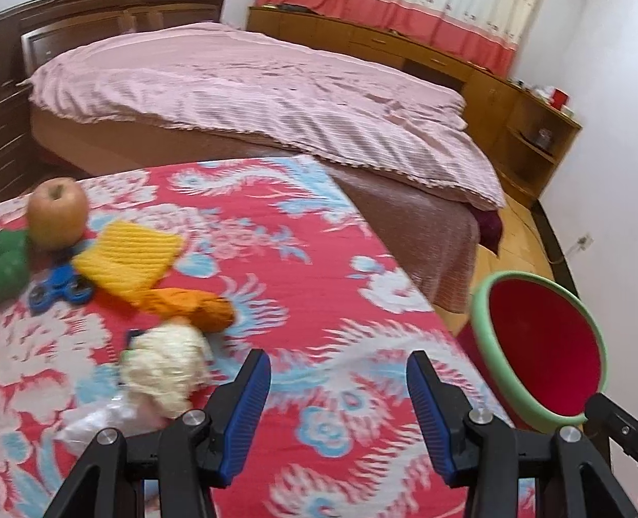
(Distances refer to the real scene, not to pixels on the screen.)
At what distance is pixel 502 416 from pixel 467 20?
131.82 inches

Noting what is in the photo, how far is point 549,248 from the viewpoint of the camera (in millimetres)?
1580

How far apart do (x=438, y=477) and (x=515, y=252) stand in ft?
5.511

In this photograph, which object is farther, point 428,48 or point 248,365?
point 428,48

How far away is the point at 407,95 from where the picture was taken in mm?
1210

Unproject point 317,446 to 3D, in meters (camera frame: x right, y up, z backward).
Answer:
(-0.003, -0.118, -0.175)

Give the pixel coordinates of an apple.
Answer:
(58, 214)

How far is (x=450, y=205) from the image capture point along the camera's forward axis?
66.2cm

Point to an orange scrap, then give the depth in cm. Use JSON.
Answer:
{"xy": [192, 308], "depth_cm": 18.2}

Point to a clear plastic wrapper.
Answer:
[100, 421]

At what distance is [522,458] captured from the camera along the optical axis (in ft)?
0.185

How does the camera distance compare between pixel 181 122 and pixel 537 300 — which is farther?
pixel 181 122

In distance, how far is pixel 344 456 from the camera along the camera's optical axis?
0.172m

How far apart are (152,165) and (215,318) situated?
81.3cm

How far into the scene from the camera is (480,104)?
87.95 inches

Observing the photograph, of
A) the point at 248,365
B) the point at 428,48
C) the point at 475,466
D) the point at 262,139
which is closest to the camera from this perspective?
the point at 475,466

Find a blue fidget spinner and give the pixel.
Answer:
[59, 290]

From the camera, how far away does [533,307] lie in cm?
40.9

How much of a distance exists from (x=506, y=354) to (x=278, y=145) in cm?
65.1

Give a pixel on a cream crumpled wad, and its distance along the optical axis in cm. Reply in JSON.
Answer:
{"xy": [164, 372], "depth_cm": 13.8}

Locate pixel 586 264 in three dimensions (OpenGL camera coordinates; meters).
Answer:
(1.339, -0.008, -1.162)

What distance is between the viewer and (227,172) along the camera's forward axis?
381mm

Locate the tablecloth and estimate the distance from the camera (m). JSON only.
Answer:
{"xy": [325, 296], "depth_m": 0.267}
